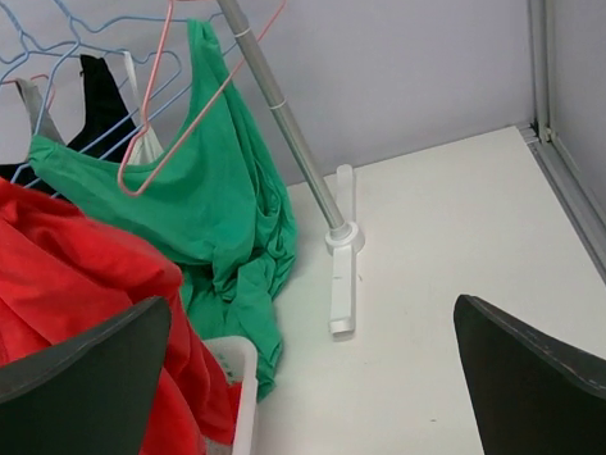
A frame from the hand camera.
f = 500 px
pixel (360, 317) ↔ pixel (14, 117) distance (millimeters): 737
farther of pixel (360, 317) and pixel (14, 117): pixel (14, 117)
pixel (203, 141) depth from viewpoint (millimeters): 693
depth reading for pixel (409, 326) (millimeters): 624
depth at pixel (49, 323) (millimeters): 330
distance pixel (112, 386) to pixel (203, 141) (millimeters): 610
farther target (pixel (112, 386), pixel (130, 73)): pixel (130, 73)
direct distance pixel (130, 73)–pixel (49, 323) (millimeters): 479
